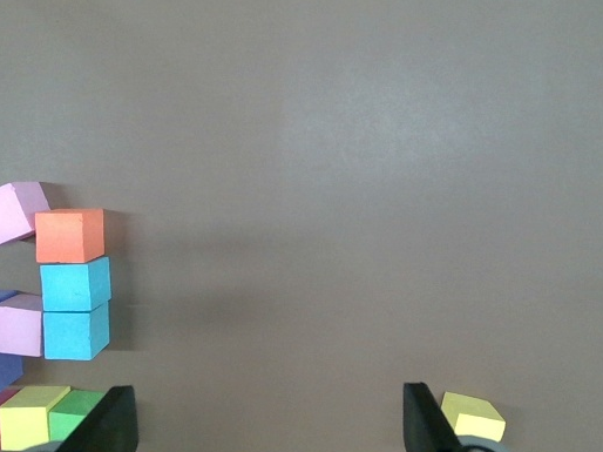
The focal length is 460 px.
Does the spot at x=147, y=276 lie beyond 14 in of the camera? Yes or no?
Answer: yes
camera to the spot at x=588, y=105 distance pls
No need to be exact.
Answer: 0.58 m
